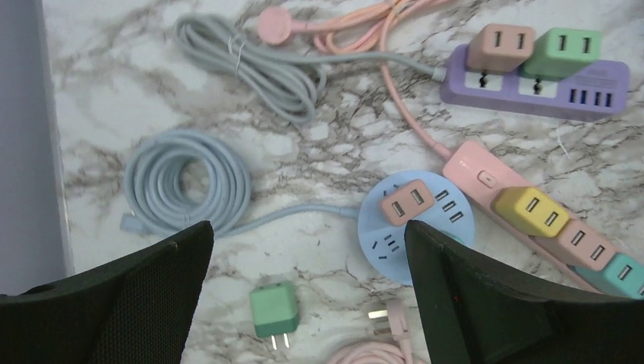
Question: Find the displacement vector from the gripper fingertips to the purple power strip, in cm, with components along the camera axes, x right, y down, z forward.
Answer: [24.6, -9.9, 14.8]

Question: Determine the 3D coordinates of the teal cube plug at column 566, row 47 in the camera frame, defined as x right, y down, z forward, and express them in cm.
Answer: [19.0, -10.9, 25.6]

